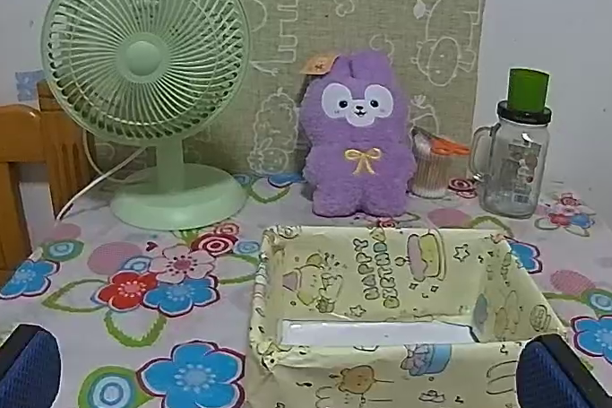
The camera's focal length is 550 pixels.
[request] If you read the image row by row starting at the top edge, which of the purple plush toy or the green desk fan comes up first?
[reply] the green desk fan
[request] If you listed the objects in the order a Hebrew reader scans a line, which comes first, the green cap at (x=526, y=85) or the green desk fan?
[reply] the green cap
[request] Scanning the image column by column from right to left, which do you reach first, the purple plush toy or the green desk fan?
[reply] the purple plush toy
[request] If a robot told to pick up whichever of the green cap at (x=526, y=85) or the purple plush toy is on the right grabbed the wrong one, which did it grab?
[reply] the purple plush toy
